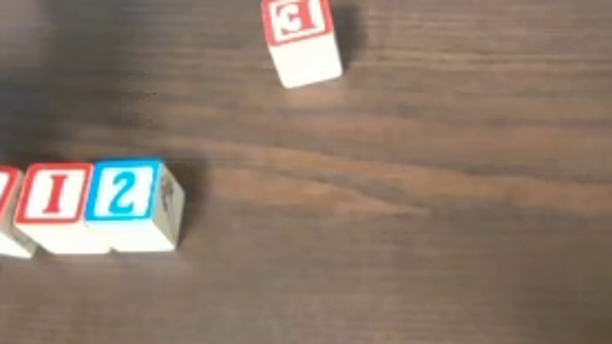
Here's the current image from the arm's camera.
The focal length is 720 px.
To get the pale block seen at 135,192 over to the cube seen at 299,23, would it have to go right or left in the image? Right
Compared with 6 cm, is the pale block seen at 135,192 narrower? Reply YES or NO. YES
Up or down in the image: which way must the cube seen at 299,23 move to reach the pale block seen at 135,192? Down
